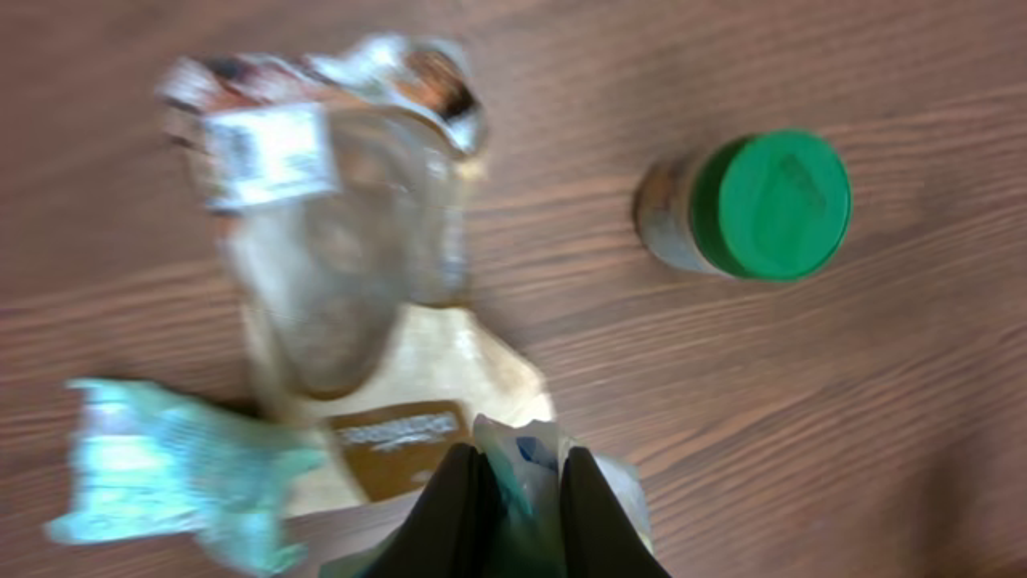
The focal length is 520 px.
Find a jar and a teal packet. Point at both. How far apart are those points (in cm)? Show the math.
Jar: at (743, 209), depth ~ 22.0 cm
Teal packet: at (186, 468), depth ~ 23.7 cm
Difference in the image plane ~ 27.4 cm
Depth difference = 23.7 - 22.0 = 1.7 cm
Straight-line distance = sqrt(difference in the image plane**2 + depth difference**2) = sqrt(27.4**2 + 1.7**2) = 27.5 cm
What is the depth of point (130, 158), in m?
0.246
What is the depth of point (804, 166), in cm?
22.4
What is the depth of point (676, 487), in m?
0.326
